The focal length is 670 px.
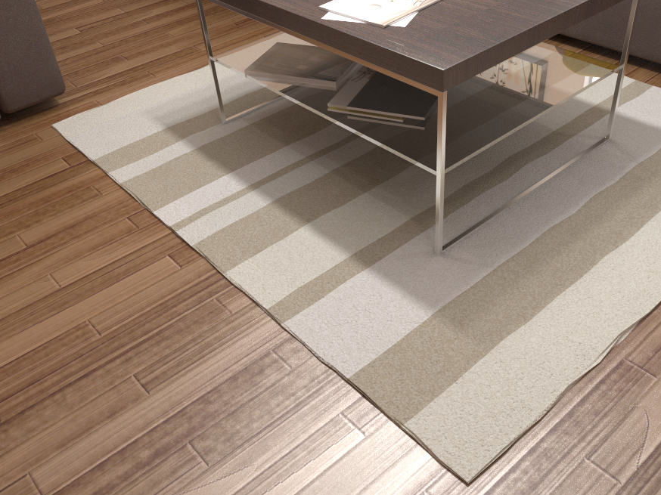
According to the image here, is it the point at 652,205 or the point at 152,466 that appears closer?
the point at 152,466

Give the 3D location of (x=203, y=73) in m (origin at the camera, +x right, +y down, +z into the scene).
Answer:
(-0.55, -0.75, 2.90)

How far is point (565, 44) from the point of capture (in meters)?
2.87

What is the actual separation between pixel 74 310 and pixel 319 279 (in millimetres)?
659

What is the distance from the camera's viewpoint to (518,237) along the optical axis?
1.88 meters

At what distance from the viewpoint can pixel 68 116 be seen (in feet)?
8.85

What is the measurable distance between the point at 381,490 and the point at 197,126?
164 cm

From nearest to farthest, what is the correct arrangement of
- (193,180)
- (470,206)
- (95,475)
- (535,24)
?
(95,475) → (535,24) → (470,206) → (193,180)

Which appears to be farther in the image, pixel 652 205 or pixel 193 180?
pixel 193 180

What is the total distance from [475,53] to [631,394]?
2.78 ft

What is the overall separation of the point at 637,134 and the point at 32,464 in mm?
2046

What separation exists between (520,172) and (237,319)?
3.36ft

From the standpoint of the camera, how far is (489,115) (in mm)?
1906

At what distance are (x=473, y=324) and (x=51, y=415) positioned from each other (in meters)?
1.01

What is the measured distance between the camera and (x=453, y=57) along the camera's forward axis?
1.55 meters

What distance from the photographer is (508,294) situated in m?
1.71

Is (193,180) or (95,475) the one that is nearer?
(95,475)

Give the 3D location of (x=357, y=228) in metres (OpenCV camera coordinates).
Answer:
(0.08, -0.06, 1.98)

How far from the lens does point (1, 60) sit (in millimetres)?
2508

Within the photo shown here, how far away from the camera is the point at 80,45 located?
3.27m

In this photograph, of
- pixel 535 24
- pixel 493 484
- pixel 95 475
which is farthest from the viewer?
pixel 535 24

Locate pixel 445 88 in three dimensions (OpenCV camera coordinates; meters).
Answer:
(0.26, -0.37, 1.53)

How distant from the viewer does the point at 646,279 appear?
1.71 meters
